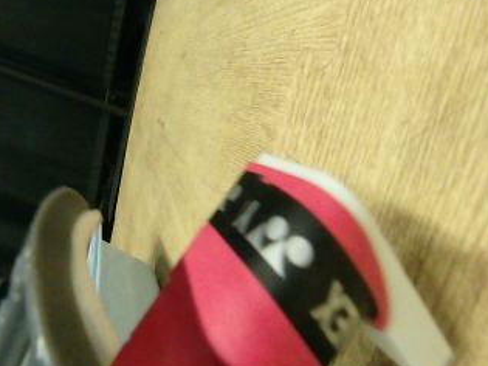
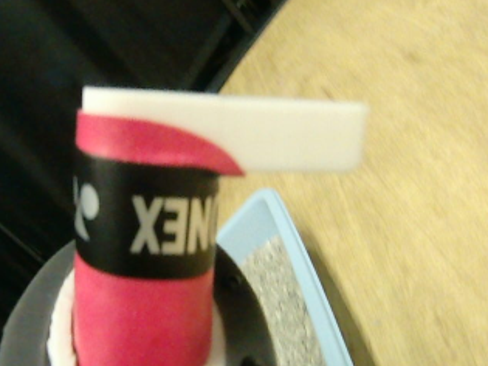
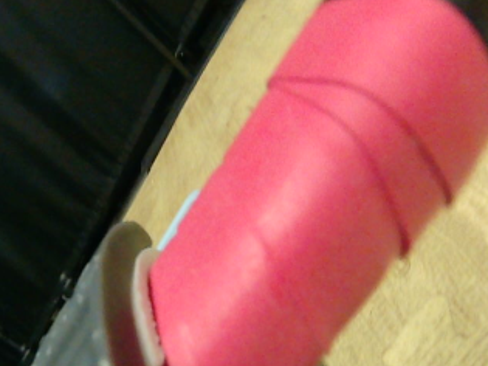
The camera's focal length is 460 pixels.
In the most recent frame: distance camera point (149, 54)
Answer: The depth is 60.5 cm.
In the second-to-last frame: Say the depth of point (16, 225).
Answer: Maybe 59.2 cm.
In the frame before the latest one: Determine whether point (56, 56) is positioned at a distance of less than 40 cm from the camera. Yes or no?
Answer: No.
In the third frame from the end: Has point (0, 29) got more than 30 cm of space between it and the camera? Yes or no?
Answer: Yes.
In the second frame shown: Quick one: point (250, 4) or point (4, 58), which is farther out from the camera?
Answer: It would be point (250, 4).
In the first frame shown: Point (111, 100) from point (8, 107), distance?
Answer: They're about 13.9 cm apart.
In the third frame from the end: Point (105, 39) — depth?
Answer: Estimated at 60.6 cm.
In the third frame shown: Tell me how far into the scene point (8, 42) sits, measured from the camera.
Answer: Its depth is about 53.4 cm.
